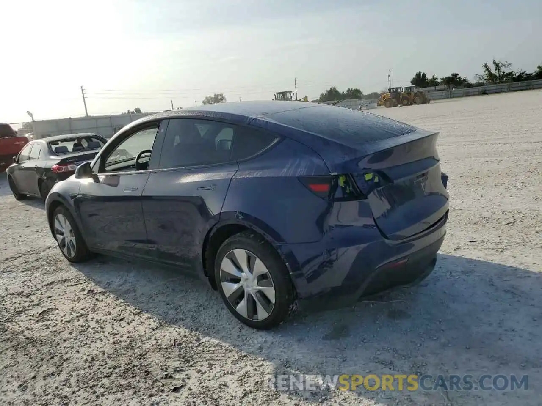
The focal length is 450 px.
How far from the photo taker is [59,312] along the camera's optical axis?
13.5ft

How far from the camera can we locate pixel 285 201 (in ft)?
9.95

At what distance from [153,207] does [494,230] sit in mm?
3619

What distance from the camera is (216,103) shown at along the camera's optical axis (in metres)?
4.22

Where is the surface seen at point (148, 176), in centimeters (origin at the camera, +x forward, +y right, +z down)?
(406, -110, -23)

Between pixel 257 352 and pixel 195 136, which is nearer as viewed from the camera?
pixel 257 352

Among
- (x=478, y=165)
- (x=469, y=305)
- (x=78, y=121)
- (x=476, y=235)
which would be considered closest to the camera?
(x=469, y=305)

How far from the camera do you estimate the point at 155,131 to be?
167 inches

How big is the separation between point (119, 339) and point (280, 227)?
1602 millimetres

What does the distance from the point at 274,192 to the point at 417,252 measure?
106 centimetres

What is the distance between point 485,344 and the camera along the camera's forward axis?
294cm

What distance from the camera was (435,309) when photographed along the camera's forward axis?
344 cm

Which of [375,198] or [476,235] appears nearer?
[375,198]

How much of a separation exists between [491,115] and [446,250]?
16958 millimetres

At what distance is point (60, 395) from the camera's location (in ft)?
9.55

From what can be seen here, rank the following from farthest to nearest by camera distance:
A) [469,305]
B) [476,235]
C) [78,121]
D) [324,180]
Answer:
[78,121], [476,235], [469,305], [324,180]

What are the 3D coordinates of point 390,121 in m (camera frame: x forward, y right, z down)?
(3.89, 1.02, -0.70)

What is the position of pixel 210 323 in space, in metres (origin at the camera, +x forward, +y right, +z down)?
(3.64, -0.49, 0.97)

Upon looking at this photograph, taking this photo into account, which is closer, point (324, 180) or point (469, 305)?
point (324, 180)

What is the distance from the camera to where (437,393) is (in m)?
2.54

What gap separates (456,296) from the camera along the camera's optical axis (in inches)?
142

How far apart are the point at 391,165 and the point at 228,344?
5.64 ft

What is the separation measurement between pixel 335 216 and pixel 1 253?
5232mm
